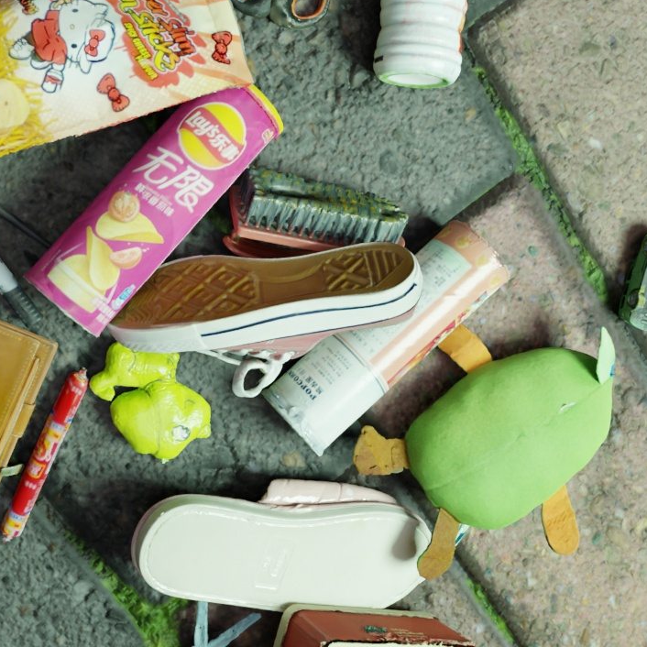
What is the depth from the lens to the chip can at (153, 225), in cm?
61.8
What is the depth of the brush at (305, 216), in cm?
66.9
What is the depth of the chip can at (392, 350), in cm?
68.7
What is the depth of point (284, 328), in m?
0.598
